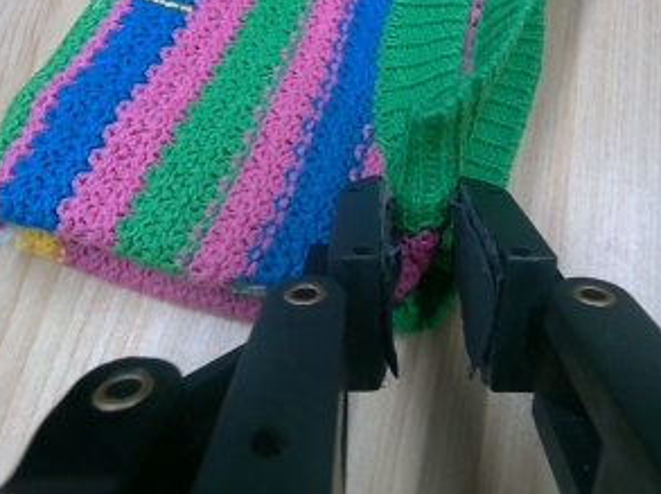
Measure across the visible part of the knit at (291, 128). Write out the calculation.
True size ~ 13.6 cm
Endpoints: (10, 106), (514, 147)
Size in the image = sqrt((514 - 10)**2 + (147 - 106)**2) = 506 px
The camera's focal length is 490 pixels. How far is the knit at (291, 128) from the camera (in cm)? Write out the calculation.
Depth = focal length * true size / size in the image = 490 * 13.6 / 506 = 13.2 cm
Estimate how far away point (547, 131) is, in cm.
12.6
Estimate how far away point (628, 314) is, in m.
0.068
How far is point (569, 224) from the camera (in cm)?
11.6
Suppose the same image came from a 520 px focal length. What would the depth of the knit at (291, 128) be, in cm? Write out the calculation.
Depth = focal length * true size / size in the image = 520 * 13.6 / 506 = 14.0 cm
